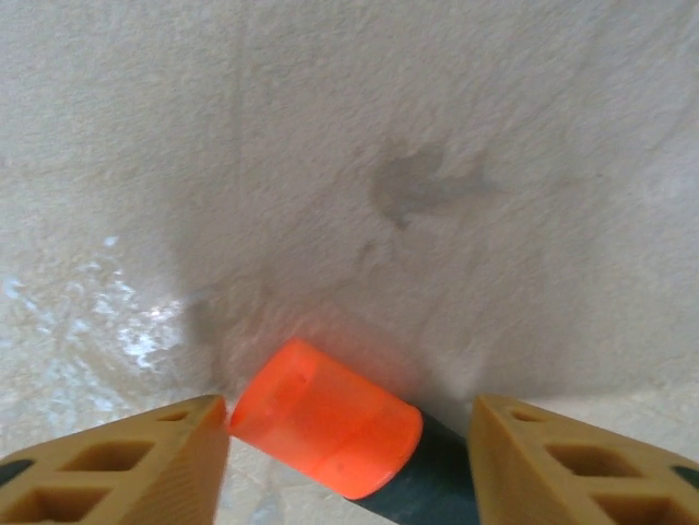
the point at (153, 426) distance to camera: 3.0 inches
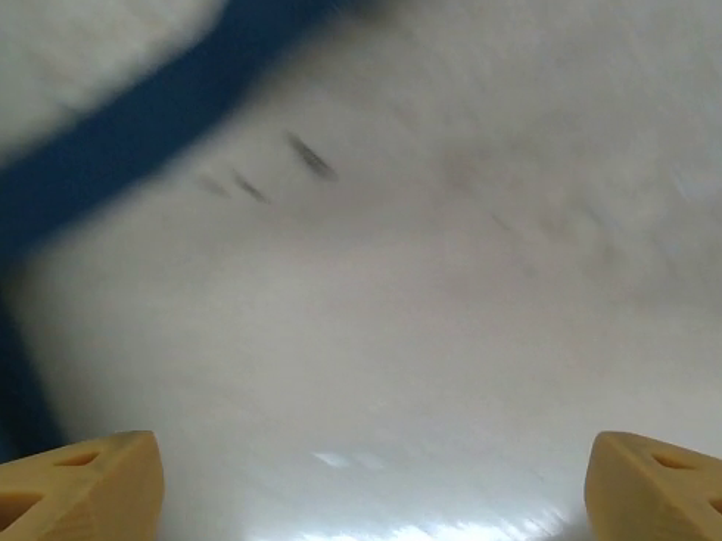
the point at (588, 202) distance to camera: 4.6 inches
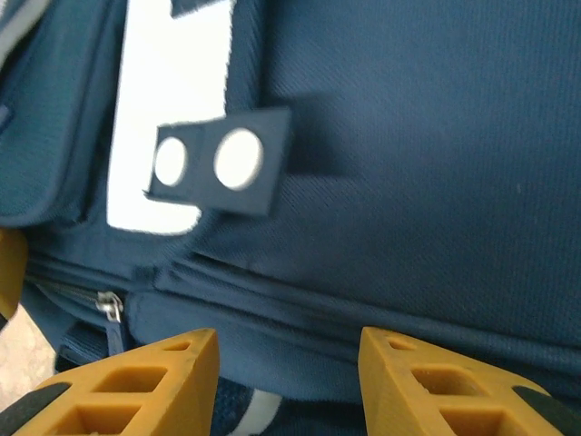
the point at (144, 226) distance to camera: 4.8 inches
